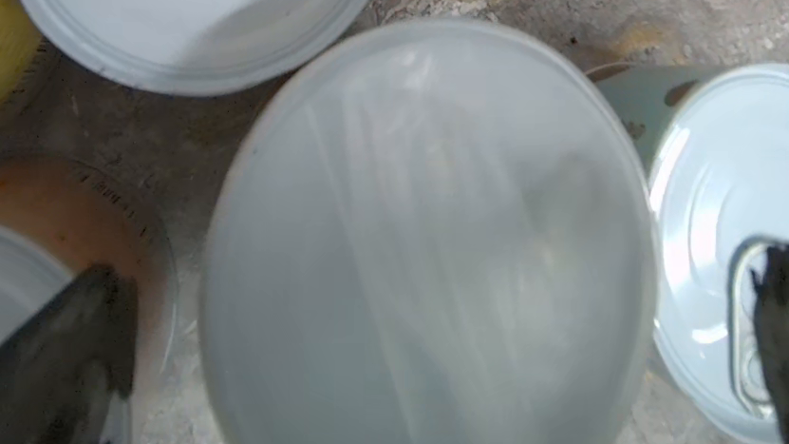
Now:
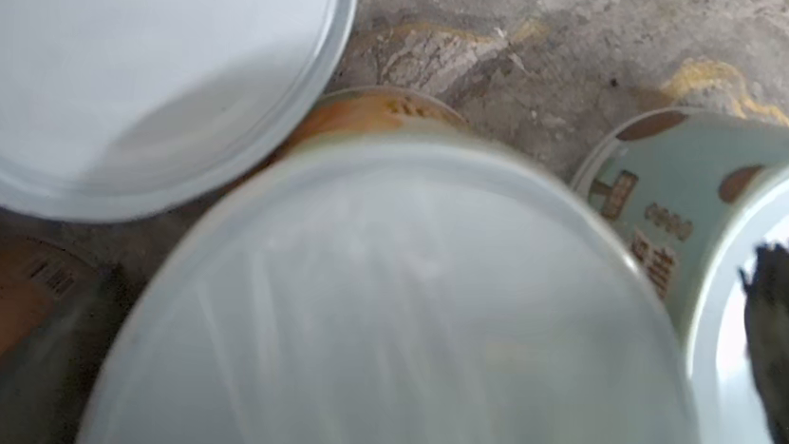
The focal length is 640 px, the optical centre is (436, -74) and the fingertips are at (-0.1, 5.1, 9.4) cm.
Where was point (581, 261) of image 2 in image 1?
[580, 112]
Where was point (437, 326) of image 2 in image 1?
[480, 149]
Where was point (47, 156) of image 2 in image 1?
[145, 45]
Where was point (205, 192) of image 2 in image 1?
[275, 76]
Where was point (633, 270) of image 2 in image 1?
[615, 124]
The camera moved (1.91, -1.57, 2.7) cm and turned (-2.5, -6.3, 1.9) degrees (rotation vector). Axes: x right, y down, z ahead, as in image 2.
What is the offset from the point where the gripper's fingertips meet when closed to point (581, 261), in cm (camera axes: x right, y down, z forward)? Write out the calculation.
Match in image 1: (580, 112)
Lens distortion: small
Without the rotation = (580, 112) rotated by (2.5, 6.3, -1.9) degrees = (660, 81)
Parallax in y = 81 − 261 = -180 px
Pixels from centre = 81 − (-74) = 155 px
Depth = (focal length × move down − pixels from centre × move ahead) ÷ parallax = (640 × (-1.57) − 155 × 2.7) ÷ (-180) = (-1004.8 − 418.5) ÷ (-180) = -1423.3 ÷ (-180) = 7.9 cm
Right of the camera ≈ 1.8 cm
Down from the camera ≈ 3.9 cm
Offset = (right, down, depth) − fingertips = (1.8, 3.9, 7.9) − (-0.1, 5.1, 9.4) = (1.9, -1.2, -1.5) cm
Would closing now pinch that exact spot? maybe
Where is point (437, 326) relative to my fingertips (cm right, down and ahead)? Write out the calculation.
Match in image 1: (480, 149)
Lens distortion: small
Without the rotation = (480, 149) rotated by (2.5, 6.3, -1.9) degrees = (557, 118)
Parallax in y = 118 − 326 = -208 px
Pixels from centre = 118 − (-74) = 192 px
Depth = (focal length × move down − pixels from centre × move ahead) ÷ parallax = (640 × (-1.57) − 192 × 2.7) ÷ (-208) = (-1004.8 − 518.4) ÷ (-208) = -1523.2 ÷ (-208) = 7.3 cm
Right of the camera ≈ 0.0 cm
Down from the camera ≈ 4.3 cm
Offset = (right, down, depth) − fingertips = (0.0, 4.3, 7.3) − (-0.1, 5.1, 9.4) = (0.1, -0.8, -2.1) cm
Would closing now pinch that exact spot? maybe
